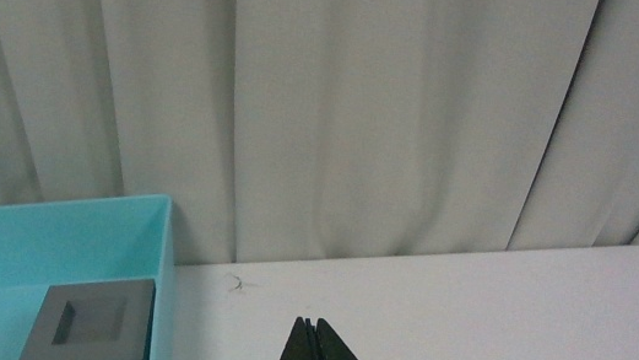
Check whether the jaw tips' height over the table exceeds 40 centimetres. No
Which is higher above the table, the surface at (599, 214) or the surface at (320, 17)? The surface at (320, 17)
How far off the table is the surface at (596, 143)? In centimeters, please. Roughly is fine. 15 centimetres
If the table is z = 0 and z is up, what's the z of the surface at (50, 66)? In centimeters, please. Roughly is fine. 24 centimetres
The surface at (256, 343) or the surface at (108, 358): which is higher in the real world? The surface at (108, 358)
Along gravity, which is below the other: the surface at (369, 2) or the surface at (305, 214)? The surface at (305, 214)
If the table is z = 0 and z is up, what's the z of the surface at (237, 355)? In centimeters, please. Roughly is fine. 0 centimetres
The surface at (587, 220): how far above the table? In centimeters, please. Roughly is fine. 5 centimetres
